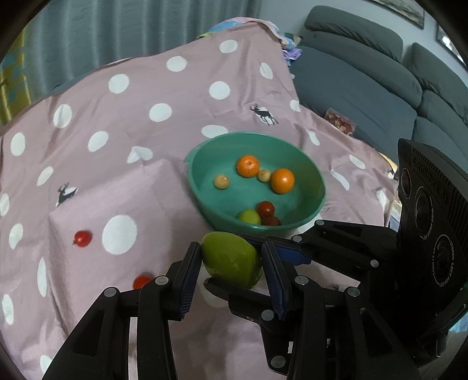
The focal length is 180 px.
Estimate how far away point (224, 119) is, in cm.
48.6
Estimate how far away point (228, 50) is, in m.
0.474
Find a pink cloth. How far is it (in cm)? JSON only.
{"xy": [140, 88], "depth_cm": 42.3}
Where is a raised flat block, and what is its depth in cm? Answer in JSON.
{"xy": [117, 199], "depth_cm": 27.6}
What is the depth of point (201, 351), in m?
0.151
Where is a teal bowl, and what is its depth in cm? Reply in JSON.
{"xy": [321, 187], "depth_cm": 25.2}
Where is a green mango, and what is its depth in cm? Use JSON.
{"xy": [231, 257], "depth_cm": 10.8}
